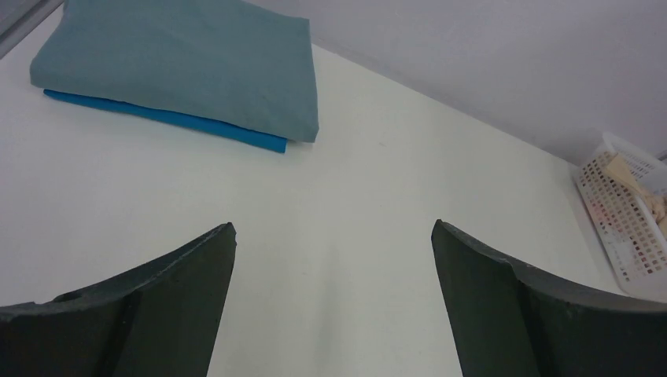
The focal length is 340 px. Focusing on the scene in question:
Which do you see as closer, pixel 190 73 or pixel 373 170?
pixel 190 73

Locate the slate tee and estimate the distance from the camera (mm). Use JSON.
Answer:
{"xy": [181, 63], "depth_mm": 373}

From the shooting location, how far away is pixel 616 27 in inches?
21.73

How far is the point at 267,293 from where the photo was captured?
33.6 cm

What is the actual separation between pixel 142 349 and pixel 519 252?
0.57 metres

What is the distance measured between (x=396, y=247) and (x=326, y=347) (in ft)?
0.51

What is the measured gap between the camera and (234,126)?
400 millimetres

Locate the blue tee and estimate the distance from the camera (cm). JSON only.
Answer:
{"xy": [166, 118], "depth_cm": 37.5}

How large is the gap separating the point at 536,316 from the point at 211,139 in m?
0.39

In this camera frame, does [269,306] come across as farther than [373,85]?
No

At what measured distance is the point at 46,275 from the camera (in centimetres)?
26.8

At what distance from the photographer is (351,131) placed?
1.681 feet

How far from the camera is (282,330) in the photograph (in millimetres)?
324

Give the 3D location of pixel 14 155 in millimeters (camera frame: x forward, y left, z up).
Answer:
(302, 290, 31)

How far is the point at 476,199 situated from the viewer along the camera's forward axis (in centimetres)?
55.9

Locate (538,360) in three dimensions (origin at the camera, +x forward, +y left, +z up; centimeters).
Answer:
(7.2, -4.2, -3.6)

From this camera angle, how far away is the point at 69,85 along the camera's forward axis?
0.33 m

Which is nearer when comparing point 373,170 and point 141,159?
point 141,159

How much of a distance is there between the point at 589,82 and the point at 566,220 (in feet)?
0.87
